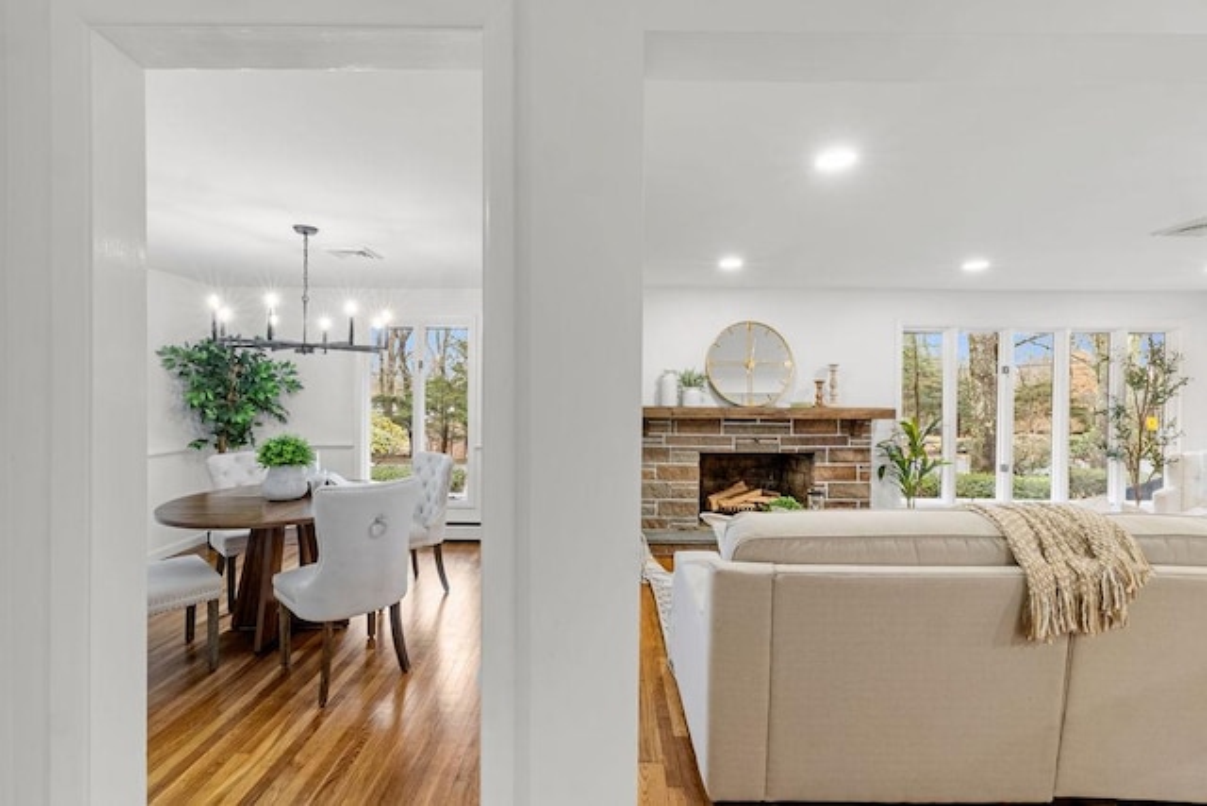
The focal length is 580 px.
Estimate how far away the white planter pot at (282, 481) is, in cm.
315.0
